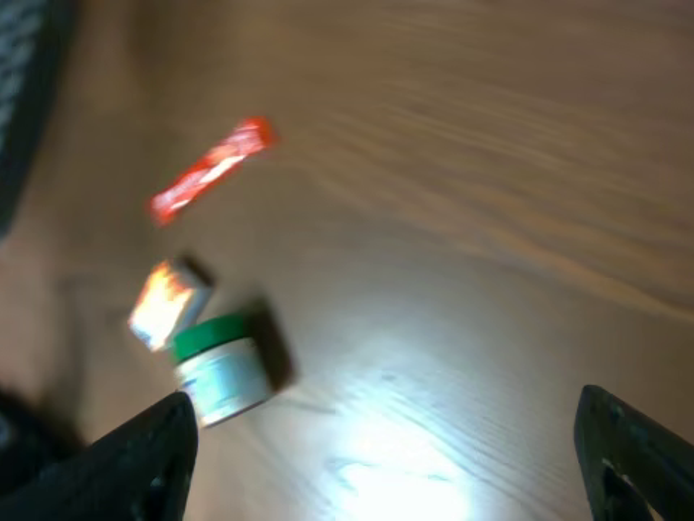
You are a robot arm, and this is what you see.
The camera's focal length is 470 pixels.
Input: How much distance lies between the surface at x=38, y=23 and the surface at x=454, y=226, point to point?
a: 459cm
b: 52cm
c: 107cm
d: 222cm
Output: b: 52cm
Input: Check if the surface at x=454, y=226 is closer to camera than the surface at x=38, y=23.
a: No
b: Yes
Output: b: Yes
Input: Is the gap between the camera and the surface at x=320, y=381 smaller than 31cm?
a: Yes
b: No
Output: b: No
Input: I need the actual distance from the surface at x=550, y=265 to the surface at x=586, y=68, not the on-screen one.
a: 35cm
b: 23cm
c: 15cm
d: 9cm
Output: c: 15cm
Input: Give me the range from the camera to the surface at x=500, y=468.
a: 22cm
b: 36cm
Output: b: 36cm
Input: Could you estimate how far the surface at x=586, y=68 is from the camera?
a: 33cm
b: 70cm
Output: a: 33cm
Input: What depth would a depth sensor at the camera report for the surface at x=550, y=265?
a: 34cm
b: 15cm
c: 51cm
d: 23cm
Output: a: 34cm
